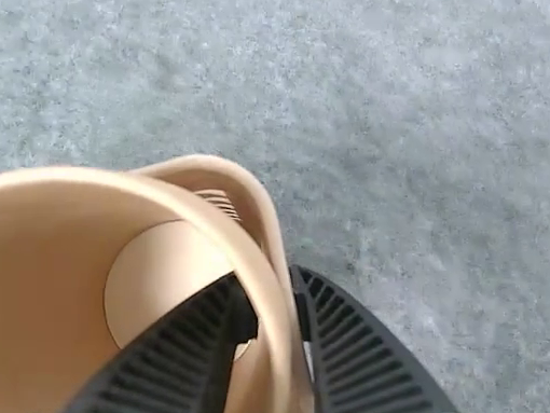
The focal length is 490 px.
Where along the depth axis is the spot at pixel (331, 49), counting from the camera? Measure in mm.
Answer: 274 millimeters or so.
Please determine how far apart the spot at pixel (191, 102) and the spot at pixel (111, 136) are. Measure in mm.
Answer: 47 millimeters or so.
What depth would a depth sensor at the camera report for the spot at pixel (191, 102)? Measure in mm.
Answer: It's 271 millimeters away.
